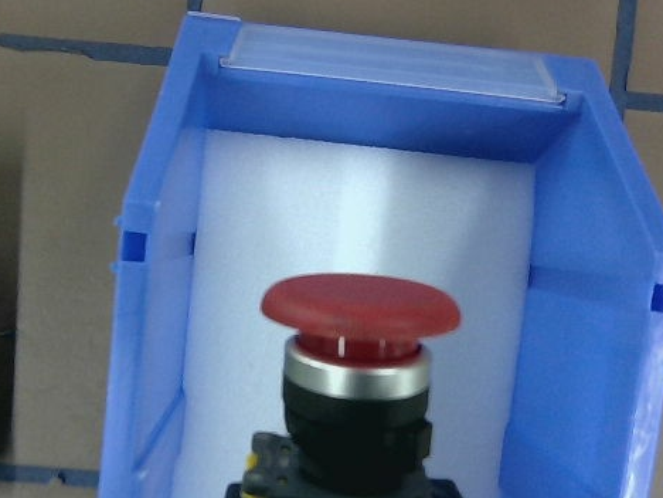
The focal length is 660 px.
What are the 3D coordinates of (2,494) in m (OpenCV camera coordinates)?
(-0.188, 0.140, 0.359)

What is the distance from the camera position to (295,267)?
1.117 feet

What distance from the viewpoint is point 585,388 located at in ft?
0.93

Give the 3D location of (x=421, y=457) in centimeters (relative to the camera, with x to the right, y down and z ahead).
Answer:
(2.0, 4.5, 14.3)

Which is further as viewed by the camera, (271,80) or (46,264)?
(46,264)

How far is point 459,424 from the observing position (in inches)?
13.69

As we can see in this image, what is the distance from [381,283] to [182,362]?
0.20 metres

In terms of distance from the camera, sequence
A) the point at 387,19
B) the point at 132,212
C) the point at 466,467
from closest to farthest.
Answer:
the point at 132,212
the point at 466,467
the point at 387,19

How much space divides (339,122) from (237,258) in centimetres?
8.5

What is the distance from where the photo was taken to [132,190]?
23.2cm

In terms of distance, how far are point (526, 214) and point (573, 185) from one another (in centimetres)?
3.9

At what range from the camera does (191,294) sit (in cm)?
33.6

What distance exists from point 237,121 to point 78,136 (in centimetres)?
9.6

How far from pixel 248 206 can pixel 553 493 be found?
19.8cm

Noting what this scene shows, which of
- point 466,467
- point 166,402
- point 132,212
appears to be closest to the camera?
point 132,212

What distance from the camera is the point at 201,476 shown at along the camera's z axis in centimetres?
33.7

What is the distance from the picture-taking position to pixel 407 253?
13.59 inches

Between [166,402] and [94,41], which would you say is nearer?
[166,402]

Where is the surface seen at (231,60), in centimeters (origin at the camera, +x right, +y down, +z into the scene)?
(-4.5, -8.5, 29.9)

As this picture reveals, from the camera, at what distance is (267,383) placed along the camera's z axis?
0.34m

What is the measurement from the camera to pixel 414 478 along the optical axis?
0.14 metres

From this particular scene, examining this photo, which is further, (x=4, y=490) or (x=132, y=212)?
(x=4, y=490)

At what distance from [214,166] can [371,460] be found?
23.0cm
